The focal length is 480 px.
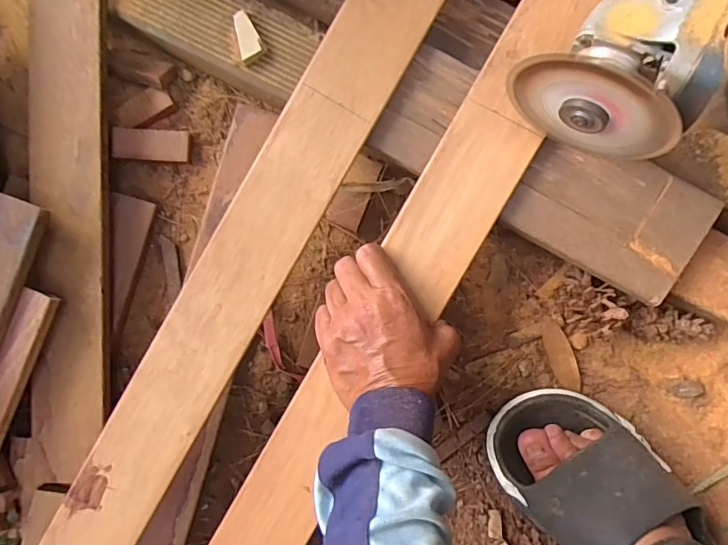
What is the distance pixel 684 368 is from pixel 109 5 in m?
0.59

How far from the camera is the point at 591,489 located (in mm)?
369

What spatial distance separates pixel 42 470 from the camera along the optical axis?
41.4cm

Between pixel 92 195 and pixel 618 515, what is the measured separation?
0.49m

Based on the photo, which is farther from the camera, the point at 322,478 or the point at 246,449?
the point at 246,449

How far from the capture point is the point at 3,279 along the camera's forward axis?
0.38m

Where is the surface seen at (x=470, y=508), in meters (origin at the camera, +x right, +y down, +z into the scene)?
(0.092, 0.205, 0.418)

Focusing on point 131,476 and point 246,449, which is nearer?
point 131,476

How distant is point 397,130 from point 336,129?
49 millimetres

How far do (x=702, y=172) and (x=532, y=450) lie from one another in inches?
10.13

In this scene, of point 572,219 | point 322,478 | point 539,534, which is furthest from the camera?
point 539,534

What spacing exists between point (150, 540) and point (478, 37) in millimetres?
495

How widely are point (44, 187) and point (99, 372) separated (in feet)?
0.53

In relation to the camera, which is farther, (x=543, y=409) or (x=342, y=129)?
(x=543, y=409)

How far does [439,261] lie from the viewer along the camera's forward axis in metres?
0.36

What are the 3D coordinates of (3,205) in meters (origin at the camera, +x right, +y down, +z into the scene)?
(-0.282, -0.053, 0.379)

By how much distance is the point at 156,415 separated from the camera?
1.222ft

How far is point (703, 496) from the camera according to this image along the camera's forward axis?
1.334ft

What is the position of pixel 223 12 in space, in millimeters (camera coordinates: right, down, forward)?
(-120, -223, 414)

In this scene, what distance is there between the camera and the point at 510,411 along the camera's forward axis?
39.9 centimetres

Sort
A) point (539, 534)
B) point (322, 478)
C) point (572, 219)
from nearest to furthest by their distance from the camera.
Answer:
point (322, 478) < point (572, 219) < point (539, 534)

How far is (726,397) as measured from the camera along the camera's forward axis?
0.41 m

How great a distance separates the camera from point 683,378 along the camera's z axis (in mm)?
410
